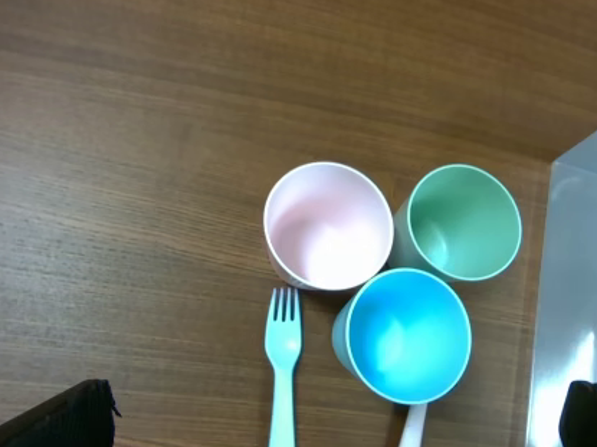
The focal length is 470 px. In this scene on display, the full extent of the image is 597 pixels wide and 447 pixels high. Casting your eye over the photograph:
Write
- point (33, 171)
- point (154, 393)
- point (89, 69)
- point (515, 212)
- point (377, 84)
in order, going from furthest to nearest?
1. point (377, 84)
2. point (89, 69)
3. point (33, 171)
4. point (154, 393)
5. point (515, 212)

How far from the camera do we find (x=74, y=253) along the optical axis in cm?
32.7

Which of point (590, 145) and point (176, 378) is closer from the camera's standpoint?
point (176, 378)

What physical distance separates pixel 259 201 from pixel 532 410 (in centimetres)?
26.6

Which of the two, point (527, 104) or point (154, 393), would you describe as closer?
point (154, 393)

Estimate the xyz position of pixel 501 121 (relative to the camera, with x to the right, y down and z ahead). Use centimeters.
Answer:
(18.3, -9.2, 40.7)

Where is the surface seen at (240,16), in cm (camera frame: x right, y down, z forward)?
(-4.6, -17.1, 39.5)

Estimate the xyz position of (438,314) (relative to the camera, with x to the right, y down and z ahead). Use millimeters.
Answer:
(88, 57, 286)

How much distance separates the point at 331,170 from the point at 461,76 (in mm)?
208

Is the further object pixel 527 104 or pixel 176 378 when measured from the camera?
pixel 527 104

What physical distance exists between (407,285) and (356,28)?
0.245 m

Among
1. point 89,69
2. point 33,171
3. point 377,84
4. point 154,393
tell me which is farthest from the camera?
point 377,84

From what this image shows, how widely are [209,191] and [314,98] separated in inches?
4.57

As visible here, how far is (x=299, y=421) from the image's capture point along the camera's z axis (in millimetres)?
319

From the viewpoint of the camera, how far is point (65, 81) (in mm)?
359

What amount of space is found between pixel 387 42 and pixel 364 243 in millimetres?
204

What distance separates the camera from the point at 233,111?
0.372 metres

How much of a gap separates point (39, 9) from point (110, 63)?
0.217ft

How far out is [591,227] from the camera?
314mm

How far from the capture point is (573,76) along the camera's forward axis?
0.434 metres

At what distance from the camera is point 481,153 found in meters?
0.396

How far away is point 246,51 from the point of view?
1.271 feet

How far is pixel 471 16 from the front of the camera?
433 mm
